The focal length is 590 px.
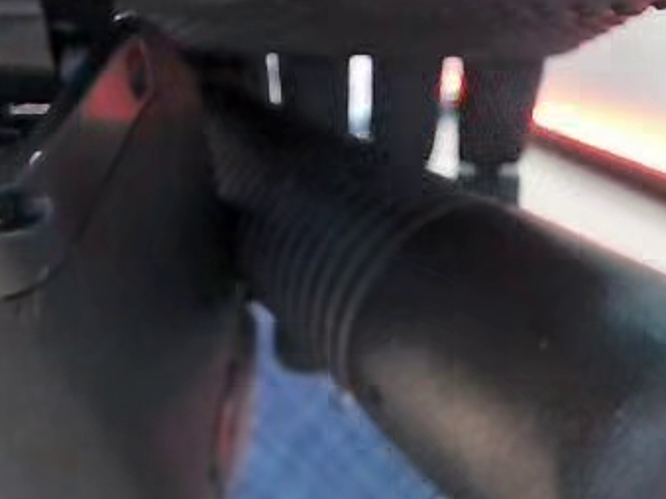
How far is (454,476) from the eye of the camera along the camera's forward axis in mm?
69

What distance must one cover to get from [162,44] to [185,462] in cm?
5.6

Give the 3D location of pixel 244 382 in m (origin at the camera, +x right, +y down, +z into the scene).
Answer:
(-0.014, 0.021, 0.094)

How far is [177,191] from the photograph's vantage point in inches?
2.89

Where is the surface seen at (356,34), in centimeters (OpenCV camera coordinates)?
(0.3, -2.7, 7.4)

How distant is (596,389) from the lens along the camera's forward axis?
6.1 centimetres

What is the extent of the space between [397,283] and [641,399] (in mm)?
30

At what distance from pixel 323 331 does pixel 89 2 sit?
0.049 metres

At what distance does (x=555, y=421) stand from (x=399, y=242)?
0.097 ft

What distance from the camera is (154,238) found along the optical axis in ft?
0.228

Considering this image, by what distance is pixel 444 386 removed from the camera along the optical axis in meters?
0.069

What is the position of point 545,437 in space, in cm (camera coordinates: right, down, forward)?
(2.2, 1.9, 6.1)

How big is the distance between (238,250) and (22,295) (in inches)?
1.44

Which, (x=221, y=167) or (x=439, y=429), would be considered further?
(x=221, y=167)

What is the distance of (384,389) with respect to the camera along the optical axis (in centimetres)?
7.4

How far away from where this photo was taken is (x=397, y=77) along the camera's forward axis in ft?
0.357

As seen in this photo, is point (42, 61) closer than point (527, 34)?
Yes

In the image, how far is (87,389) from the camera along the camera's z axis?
6.7 cm

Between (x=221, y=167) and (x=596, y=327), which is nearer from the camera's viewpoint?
(x=596, y=327)

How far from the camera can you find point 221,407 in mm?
88

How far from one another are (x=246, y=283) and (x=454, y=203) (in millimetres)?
34
